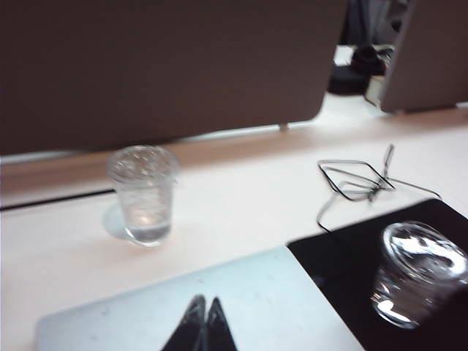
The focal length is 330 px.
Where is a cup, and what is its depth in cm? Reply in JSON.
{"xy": [142, 171], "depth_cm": 43.8}
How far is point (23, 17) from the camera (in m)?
0.485
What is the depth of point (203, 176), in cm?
65.1
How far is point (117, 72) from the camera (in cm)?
58.8
